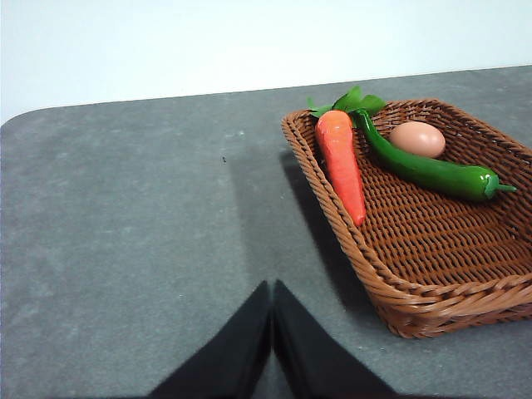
Operator: In the wrist camera image, does the green pepper need to be moved right or left to be at the red-orange carrot?
Robot: left
Operator: Which direction in the image, down or up, should the green pepper be moved toward the basket located at (x=432, y=241)?
Robot: down
Operator: answer left or right: which way must the basket located at (x=432, y=241) move to be horizontally centred in the image?
Robot: left
